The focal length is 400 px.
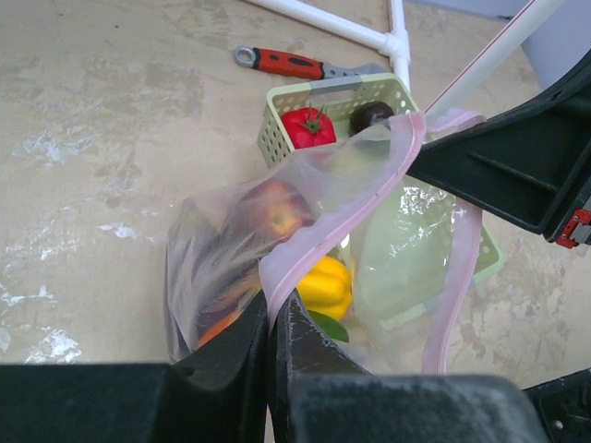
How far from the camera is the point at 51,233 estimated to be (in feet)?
1.287

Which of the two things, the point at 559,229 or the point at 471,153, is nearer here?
the point at 559,229

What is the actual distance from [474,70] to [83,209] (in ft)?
1.507

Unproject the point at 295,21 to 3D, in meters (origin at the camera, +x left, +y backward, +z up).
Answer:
(-0.001, -0.631, 0.318)

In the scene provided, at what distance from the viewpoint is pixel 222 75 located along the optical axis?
539mm

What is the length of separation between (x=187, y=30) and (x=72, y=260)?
1.143 feet

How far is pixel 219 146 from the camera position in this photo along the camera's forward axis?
49.7 cm

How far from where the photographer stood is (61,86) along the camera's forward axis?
0.454 meters

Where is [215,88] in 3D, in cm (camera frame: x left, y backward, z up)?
(10.6, -52.8, 17.7)

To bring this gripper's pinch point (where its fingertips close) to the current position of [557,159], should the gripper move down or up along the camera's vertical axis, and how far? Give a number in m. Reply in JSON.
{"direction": "up", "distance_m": 0.056}

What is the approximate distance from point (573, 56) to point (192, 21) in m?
0.764

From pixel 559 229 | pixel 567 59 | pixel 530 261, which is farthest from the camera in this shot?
pixel 567 59

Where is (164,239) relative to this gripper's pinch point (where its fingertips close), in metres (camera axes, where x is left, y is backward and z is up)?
(0.135, -0.280, 0.006)

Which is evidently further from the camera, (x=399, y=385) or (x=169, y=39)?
(x=169, y=39)

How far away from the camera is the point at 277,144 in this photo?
464 millimetres

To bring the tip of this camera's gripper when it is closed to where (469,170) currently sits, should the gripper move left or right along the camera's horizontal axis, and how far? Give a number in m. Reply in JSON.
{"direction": "right", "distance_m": 0.100}

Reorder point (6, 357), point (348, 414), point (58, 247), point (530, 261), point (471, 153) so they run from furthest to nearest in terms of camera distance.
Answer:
point (530, 261)
point (58, 247)
point (6, 357)
point (471, 153)
point (348, 414)

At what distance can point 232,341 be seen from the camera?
8.9 centimetres

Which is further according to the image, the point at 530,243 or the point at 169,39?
the point at 530,243

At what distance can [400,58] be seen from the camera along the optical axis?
64.8 centimetres

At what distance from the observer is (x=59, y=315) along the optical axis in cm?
36.9

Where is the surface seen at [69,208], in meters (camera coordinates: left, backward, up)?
(0.232, -0.407, 0.014)

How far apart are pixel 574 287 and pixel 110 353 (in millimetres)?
672

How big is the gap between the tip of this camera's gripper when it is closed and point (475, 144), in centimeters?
13.5

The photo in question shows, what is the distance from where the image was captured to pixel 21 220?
0.388 meters

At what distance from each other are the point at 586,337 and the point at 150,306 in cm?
62.5

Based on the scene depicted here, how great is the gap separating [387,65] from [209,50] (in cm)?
30.1
